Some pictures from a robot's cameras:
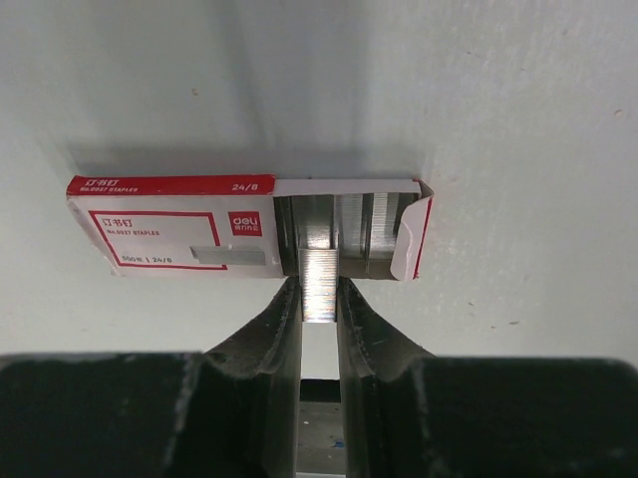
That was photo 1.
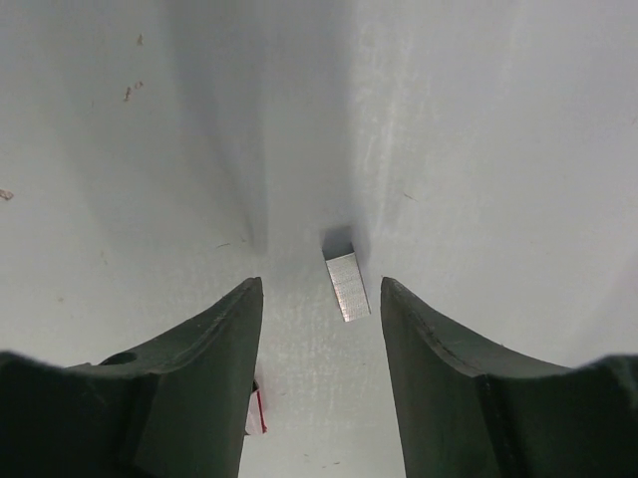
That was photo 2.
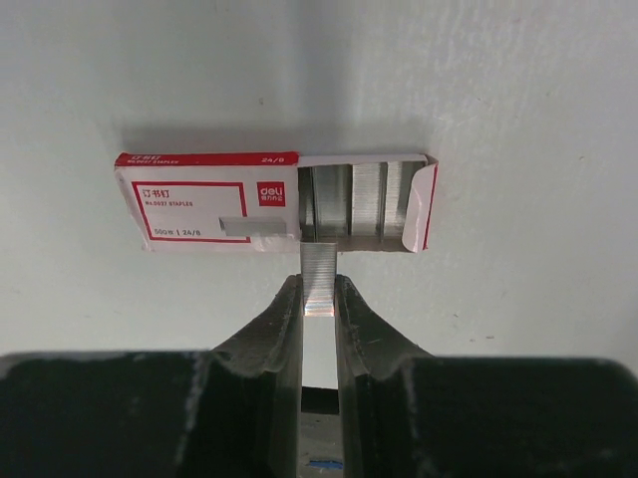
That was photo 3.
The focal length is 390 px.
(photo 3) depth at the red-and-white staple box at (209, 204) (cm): 14.5
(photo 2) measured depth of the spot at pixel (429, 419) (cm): 8.0
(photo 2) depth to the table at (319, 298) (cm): 16.9
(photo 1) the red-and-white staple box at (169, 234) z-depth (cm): 13.6
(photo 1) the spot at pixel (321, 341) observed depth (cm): 19.1
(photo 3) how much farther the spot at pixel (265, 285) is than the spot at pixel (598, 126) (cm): 4.7
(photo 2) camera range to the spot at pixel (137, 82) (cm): 11.1
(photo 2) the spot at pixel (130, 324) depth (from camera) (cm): 16.2
